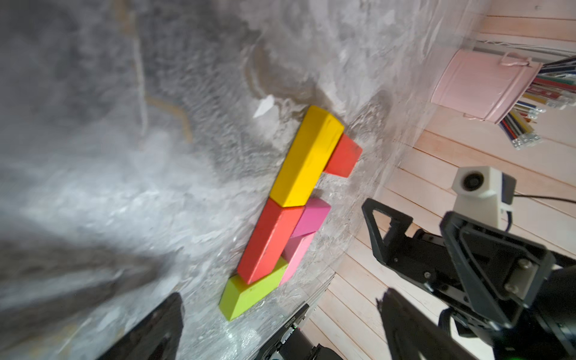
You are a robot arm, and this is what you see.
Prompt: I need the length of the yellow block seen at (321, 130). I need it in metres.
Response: Around 0.059 metres.

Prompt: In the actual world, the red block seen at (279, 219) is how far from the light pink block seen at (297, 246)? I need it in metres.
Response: Around 0.067 metres.

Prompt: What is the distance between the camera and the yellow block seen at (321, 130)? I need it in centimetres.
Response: Around 11.5 centimetres.

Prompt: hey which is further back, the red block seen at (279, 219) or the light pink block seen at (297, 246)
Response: The light pink block.

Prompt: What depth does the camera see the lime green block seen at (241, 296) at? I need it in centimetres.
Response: Around 14.5 centimetres.

